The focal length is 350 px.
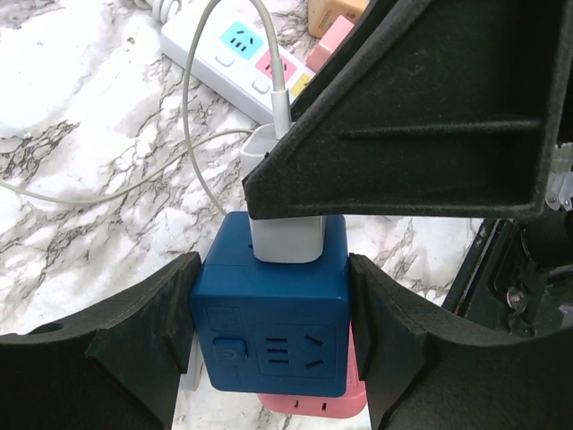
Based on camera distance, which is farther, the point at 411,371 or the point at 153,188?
the point at 153,188

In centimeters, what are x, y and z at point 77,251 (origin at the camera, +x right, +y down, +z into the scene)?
(-16.3, 2.4, 26.7)

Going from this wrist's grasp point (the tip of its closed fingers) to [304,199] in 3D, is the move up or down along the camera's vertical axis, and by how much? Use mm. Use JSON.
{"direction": "up", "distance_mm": 25}

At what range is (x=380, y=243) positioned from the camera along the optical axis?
37.4 centimetres

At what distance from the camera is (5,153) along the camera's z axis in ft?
0.881

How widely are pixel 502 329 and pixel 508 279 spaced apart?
0.059 meters

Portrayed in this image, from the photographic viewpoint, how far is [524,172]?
0.293 ft

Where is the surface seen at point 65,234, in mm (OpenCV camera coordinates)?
(-172, 11, 267)

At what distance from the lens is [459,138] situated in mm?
94

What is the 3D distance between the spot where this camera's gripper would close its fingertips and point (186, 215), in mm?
179

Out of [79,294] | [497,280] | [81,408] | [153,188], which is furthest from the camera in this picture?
[497,280]

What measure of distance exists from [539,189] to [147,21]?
382 mm

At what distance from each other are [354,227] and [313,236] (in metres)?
0.251

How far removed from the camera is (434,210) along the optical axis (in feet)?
0.321

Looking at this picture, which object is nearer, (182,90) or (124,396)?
(124,396)

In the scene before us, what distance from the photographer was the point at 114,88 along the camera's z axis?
1.035 feet

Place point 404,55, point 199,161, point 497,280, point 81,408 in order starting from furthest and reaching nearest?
point 497,280, point 199,161, point 404,55, point 81,408

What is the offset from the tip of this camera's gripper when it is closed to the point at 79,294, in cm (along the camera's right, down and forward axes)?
(-15.0, 3.7, 11.0)

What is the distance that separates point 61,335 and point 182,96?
1.024ft

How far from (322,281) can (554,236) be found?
41.0 cm

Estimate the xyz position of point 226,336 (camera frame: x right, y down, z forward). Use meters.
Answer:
(-0.023, 0.043, 0.129)

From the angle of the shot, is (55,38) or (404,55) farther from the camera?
(55,38)

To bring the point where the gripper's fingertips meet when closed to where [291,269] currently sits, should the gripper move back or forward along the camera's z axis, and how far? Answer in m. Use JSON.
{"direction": "back", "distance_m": 0.020}

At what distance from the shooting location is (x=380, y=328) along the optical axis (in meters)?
0.097

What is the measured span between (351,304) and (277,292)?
29 mm

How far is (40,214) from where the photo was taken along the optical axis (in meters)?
0.265

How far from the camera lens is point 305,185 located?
10.5 centimetres
